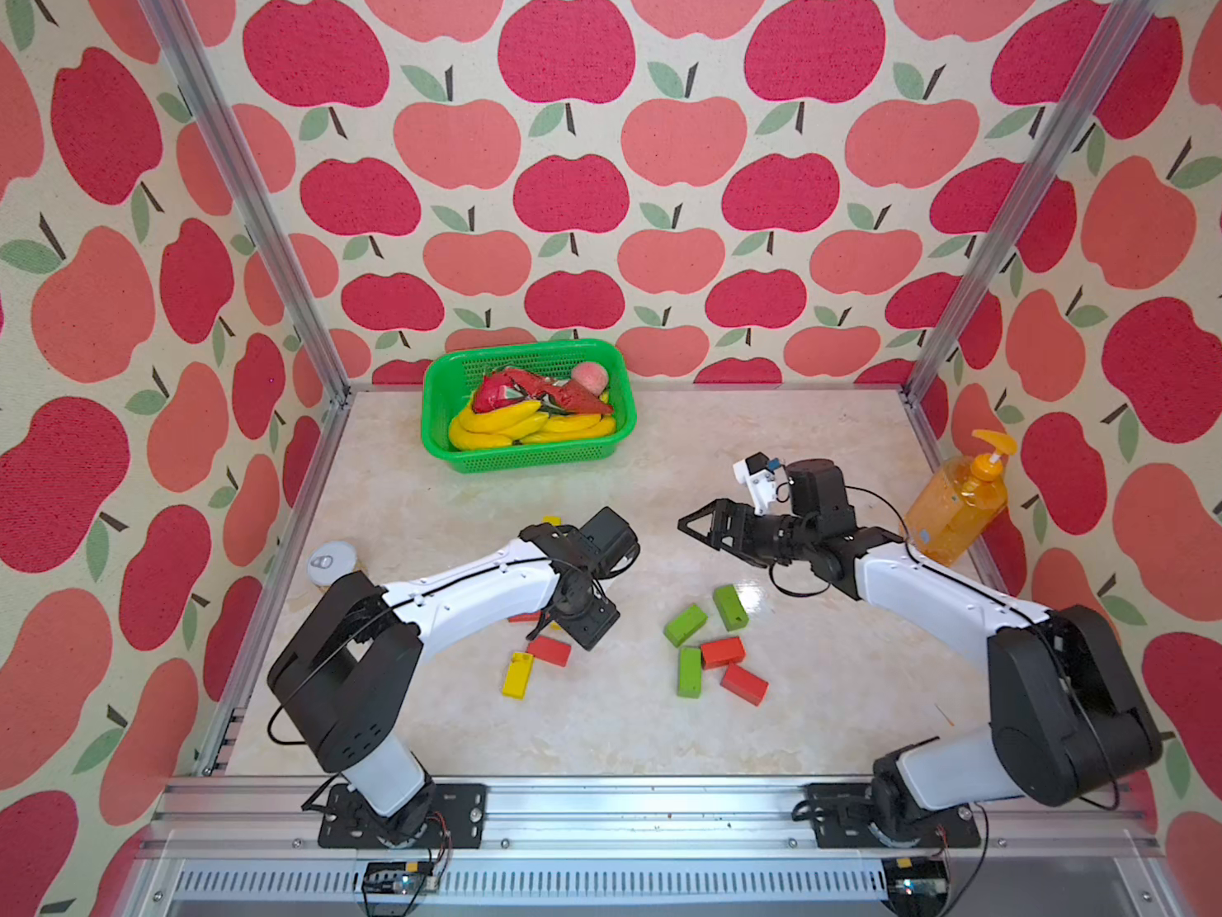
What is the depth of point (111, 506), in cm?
67.4
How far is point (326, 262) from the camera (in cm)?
105.3
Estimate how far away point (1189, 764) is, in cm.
69.1
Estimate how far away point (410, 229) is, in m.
1.007
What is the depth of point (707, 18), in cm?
79.8
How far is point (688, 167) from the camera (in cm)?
94.5
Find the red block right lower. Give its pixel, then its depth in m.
(741, 683), 0.846 m
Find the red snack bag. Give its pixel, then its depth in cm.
(505, 387), 110.9 cm
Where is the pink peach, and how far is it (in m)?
(594, 375), 1.160 m
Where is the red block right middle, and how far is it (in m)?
(729, 649), 0.879 m
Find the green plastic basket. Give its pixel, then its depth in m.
(450, 375), 1.152 m
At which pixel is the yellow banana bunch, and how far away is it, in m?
(496, 427), 1.073 m
